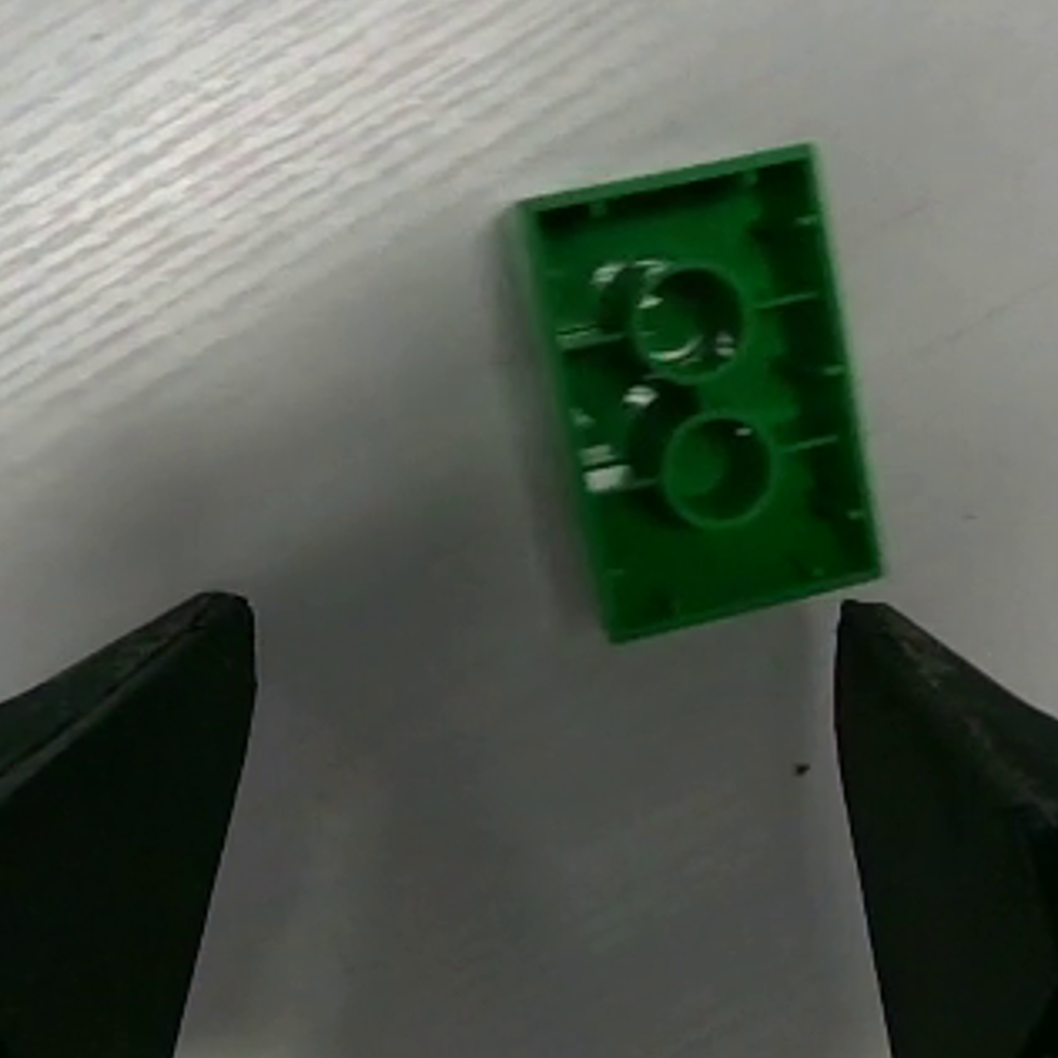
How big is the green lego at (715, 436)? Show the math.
Real size ≈ 4.7 cm
Endpoints: (663, 177), (750, 606)
Size in the image = √((750 − 663)² + (606 − 177)²) = 438 px
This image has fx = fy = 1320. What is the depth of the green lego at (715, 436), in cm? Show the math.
Depth = focal length × real size ÷ size in the image = 1320 × 4.7 ÷ 438 = 14.2 cm
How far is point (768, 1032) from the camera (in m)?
0.17
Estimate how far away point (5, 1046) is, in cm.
8.9
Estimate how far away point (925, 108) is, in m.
0.16
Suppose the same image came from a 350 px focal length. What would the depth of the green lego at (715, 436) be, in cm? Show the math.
Depth = focal length × real size ÷ size in the image = 350 × 4.7 ÷ 438 = 3.8 cm
